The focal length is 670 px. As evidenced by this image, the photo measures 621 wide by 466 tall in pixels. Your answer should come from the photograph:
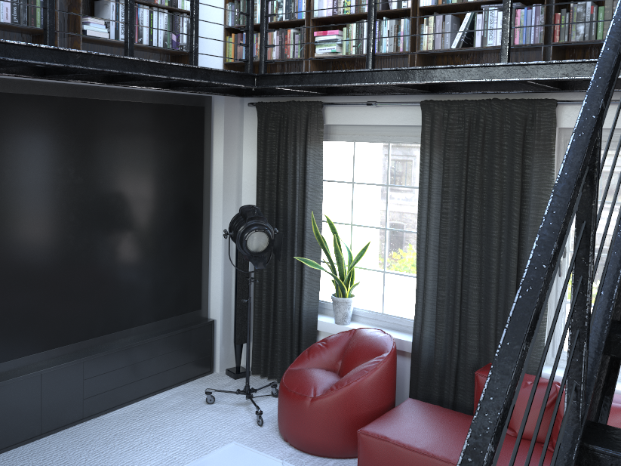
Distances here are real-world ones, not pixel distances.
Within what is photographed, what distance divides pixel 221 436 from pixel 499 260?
226cm

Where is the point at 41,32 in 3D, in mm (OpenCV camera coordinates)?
(-1663, -1232, 4005)

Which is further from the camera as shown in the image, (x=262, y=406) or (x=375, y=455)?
(x=262, y=406)

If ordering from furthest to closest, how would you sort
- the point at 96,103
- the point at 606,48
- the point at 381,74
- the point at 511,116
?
the point at 96,103 → the point at 511,116 → the point at 381,74 → the point at 606,48

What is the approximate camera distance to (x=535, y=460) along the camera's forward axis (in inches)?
149

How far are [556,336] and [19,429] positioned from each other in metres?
3.63

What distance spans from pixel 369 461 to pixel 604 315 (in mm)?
2933

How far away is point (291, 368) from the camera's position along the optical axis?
501cm

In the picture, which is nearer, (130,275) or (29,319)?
(29,319)

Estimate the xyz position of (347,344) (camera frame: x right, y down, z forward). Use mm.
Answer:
(274, 823, 5067)

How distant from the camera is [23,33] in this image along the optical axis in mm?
4055

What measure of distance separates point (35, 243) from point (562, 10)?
3.68m

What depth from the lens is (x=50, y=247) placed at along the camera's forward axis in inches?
180

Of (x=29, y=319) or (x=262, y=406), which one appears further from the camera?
(x=262, y=406)

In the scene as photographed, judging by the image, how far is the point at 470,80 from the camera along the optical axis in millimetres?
3637

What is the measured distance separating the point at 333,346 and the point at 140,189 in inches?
74.9

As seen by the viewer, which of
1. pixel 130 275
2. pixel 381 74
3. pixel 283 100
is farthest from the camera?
pixel 283 100

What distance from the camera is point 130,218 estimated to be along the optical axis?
5111 millimetres

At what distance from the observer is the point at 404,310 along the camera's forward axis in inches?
208

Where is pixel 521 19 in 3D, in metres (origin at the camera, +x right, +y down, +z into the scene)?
(1.31, -1.33, 4.12)

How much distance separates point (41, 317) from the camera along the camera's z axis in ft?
15.1

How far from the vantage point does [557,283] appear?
456 cm

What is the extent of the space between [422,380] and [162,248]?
227 centimetres
